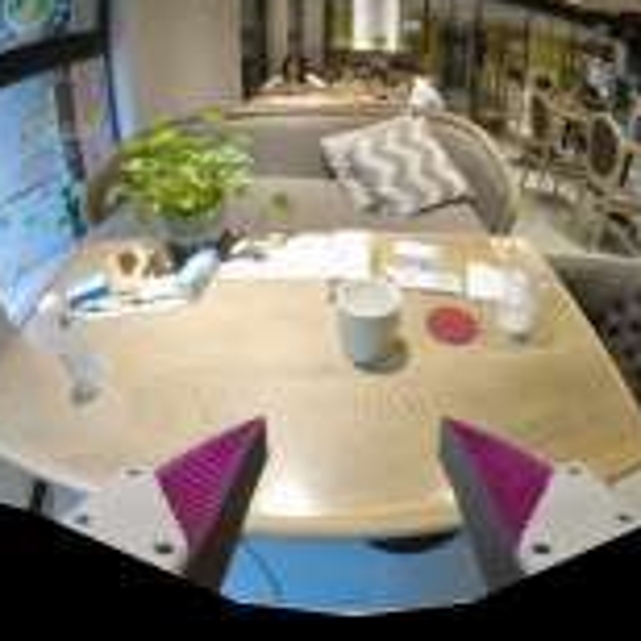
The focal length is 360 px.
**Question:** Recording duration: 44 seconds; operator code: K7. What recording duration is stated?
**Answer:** The stated recording duration is 44 seconds.

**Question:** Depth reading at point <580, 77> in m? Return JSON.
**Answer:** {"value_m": 4.01}

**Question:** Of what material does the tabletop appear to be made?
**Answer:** Light-coloured wood

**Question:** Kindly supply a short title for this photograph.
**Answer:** Robotic Gripper Facing a Café Table

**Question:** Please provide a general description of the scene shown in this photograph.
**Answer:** The photograph shows a wooden table in what appears to be a café or restaurant, with a cup, a potted plant and various small items upon it. Two gripper fingers with ridged purple inner surfaces extend into the foreground. Behind the table are a cushioned sofa with a patterned pillow and, further away, several seated people.

